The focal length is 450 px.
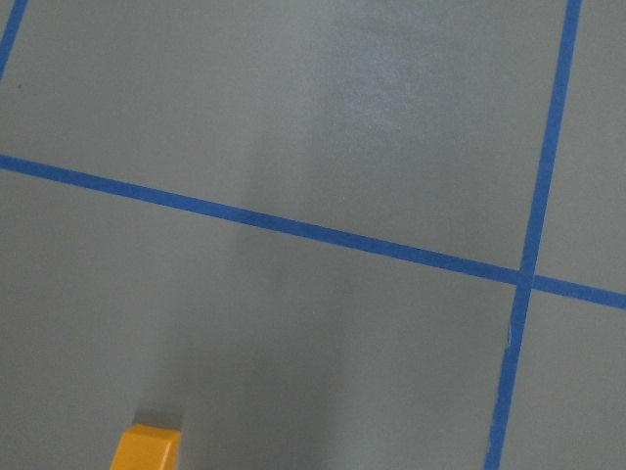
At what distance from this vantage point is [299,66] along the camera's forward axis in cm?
32.6

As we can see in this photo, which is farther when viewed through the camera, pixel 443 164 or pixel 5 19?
pixel 5 19

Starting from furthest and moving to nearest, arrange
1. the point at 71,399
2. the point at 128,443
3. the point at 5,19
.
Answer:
the point at 5,19, the point at 71,399, the point at 128,443

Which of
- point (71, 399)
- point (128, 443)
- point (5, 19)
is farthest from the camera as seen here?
point (5, 19)

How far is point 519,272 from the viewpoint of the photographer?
303 millimetres

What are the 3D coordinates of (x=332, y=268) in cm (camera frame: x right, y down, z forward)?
(1.2, 2.4, 30.7)

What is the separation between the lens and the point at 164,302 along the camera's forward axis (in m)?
0.307

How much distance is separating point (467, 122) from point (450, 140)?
1.8cm

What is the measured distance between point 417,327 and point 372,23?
8.62 inches

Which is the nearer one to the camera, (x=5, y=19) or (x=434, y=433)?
(x=434, y=433)

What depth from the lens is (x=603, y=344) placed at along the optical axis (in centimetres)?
29.6

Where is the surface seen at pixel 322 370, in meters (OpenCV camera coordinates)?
(0.005, 0.090, 0.298)

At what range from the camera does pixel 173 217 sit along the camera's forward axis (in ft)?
1.031

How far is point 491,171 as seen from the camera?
0.312 m

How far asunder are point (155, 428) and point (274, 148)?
0.667 feet

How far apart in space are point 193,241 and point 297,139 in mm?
102

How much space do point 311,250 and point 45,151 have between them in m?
0.204

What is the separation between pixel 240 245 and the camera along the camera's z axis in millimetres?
311

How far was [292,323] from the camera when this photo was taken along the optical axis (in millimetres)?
303

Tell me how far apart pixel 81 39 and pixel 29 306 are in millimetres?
196

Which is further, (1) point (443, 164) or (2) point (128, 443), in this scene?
(1) point (443, 164)

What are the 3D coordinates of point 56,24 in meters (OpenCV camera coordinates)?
(-0.192, -0.155, 0.336)

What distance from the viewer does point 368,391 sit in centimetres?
29.6
